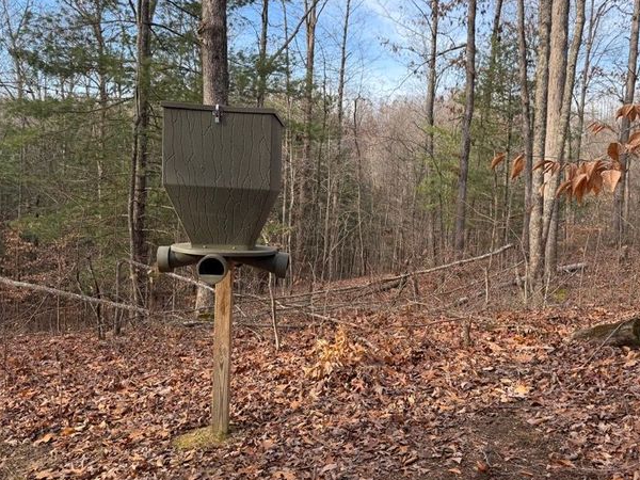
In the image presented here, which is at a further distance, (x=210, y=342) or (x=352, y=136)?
(x=352, y=136)

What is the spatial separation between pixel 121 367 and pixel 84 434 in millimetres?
1942

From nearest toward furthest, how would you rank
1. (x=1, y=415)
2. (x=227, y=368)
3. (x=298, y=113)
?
(x=227, y=368), (x=1, y=415), (x=298, y=113)

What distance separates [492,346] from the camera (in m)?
5.86

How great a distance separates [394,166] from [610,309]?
1915cm

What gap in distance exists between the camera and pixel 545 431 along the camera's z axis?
386 centimetres

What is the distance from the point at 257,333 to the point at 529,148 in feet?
32.8

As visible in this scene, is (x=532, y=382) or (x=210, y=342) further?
(x=210, y=342)

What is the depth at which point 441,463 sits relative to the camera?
3.65 meters

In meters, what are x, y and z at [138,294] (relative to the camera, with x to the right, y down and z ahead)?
(-3.01, 0.92, 9.14)

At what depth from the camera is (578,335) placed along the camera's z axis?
18.2 ft

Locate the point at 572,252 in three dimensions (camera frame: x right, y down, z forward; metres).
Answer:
(8.53, 0.41, 17.47)

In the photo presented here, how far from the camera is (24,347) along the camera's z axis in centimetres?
884

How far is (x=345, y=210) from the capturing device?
887 inches

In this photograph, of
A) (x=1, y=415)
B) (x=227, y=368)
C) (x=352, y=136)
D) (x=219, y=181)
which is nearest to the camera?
(x=219, y=181)

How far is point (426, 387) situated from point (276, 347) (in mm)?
2463

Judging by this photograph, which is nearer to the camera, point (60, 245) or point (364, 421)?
point (364, 421)

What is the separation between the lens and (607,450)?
344cm

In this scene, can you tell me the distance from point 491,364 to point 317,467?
2372 mm

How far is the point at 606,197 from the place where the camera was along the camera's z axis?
18.3m

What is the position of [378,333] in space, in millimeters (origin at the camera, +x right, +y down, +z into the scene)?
(741, 1183, 6696)

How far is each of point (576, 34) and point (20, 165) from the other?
1470 centimetres

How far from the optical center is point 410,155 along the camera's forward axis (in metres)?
23.0
